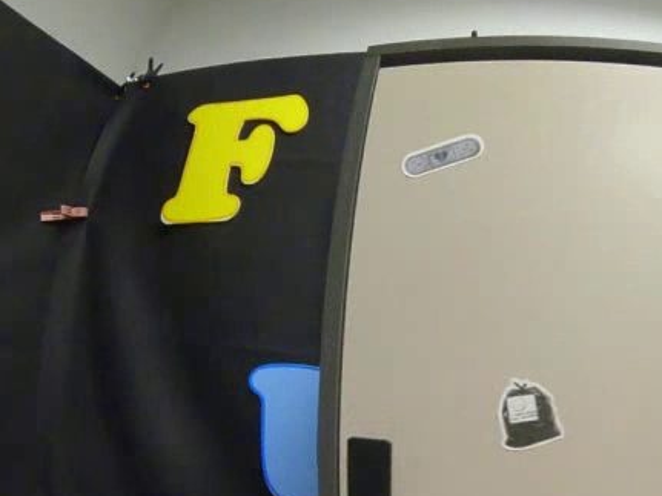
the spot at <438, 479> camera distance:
326 millimetres
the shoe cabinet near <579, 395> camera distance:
304 millimetres
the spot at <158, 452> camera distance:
809 millimetres
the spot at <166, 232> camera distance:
978 millimetres
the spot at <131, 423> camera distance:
839 millimetres
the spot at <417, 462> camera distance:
337 millimetres
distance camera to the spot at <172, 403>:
840 millimetres
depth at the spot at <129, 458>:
816 millimetres
